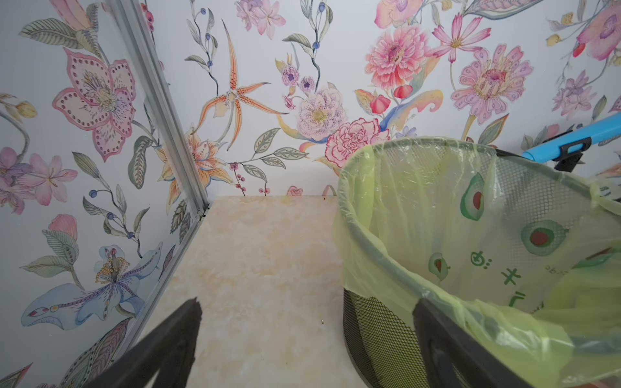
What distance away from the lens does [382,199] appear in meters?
0.273

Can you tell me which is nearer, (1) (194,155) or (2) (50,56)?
(2) (50,56)

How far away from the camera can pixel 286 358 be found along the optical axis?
0.333m

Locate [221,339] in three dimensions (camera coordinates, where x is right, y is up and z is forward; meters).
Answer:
(-0.141, -0.230, 0.356)

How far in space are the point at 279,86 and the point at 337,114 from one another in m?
0.143

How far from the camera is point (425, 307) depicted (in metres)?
0.088

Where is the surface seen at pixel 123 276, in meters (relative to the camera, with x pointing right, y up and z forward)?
(-0.356, -0.158, 0.419)

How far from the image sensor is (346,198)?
7.75 inches

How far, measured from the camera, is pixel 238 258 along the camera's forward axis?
47.6 centimetres

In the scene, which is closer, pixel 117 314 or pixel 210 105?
pixel 117 314

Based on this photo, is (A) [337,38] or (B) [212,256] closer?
(A) [337,38]

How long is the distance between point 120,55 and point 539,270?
700 millimetres

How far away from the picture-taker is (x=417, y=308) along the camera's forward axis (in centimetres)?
9.4

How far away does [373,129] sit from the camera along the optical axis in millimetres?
529

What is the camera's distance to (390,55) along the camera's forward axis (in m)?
0.443

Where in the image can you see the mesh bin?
[376, 322]

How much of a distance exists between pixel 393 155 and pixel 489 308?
0.174m

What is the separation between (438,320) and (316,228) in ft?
1.513
